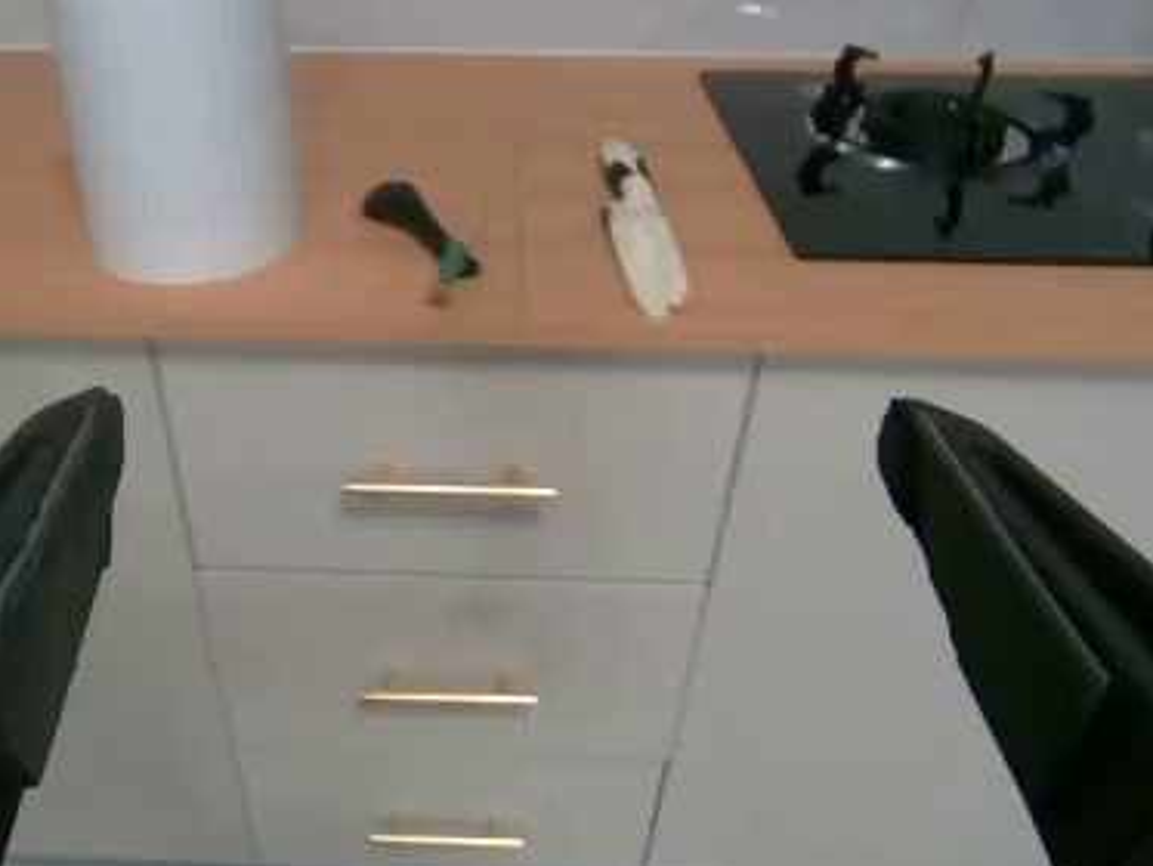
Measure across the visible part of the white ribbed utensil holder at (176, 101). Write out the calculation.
True span: about 12.9 cm
Edge pixels: (67, 117), (287, 85)
Apparent span = sqrt((287 - 67)^2 + (117 - 85)^2) = 222 px
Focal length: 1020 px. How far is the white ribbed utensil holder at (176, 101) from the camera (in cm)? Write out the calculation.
Depth = focal length * true span / apparent span = 1020 * 12.9 / 222 = 59.3 cm
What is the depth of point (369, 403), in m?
0.652
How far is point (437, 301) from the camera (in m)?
0.620
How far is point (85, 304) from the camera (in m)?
0.610
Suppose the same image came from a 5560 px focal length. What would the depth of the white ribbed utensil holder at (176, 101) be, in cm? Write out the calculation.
Depth = focal length * true span / apparent span = 5560 * 12.9 / 222 = 323.1 cm
